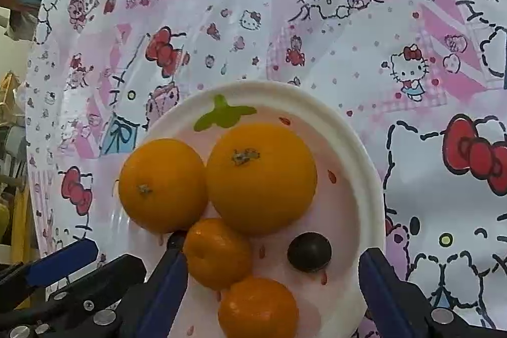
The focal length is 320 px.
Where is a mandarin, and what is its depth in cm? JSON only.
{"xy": [161, 185], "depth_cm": 18.2}
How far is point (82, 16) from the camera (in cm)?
33.8
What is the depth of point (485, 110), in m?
0.139
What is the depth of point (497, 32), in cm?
14.1
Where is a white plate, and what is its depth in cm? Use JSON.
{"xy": [346, 208], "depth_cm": 17.1}
